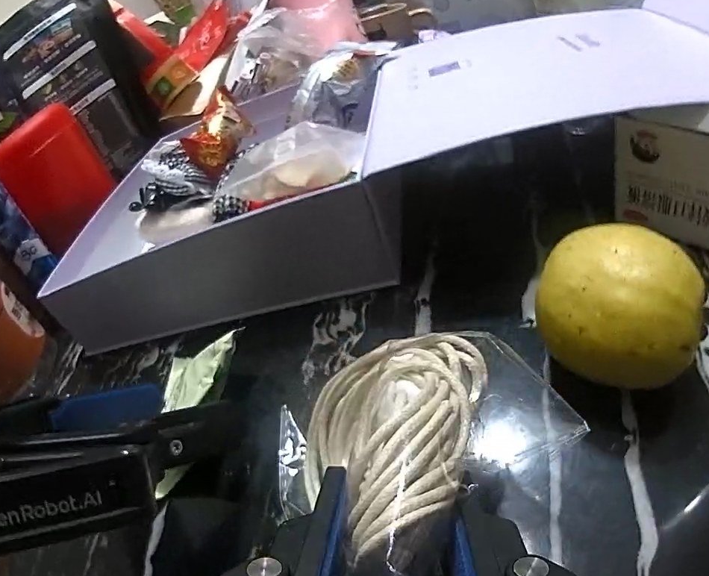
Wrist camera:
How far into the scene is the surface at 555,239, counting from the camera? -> 20.9 cm
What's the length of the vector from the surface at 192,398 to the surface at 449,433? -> 12.6 cm
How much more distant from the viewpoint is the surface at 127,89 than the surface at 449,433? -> 28.9 cm
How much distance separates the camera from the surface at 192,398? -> 18.7 cm
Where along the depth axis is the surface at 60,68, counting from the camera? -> 34.6 cm
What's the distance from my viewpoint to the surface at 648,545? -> 10.0 cm
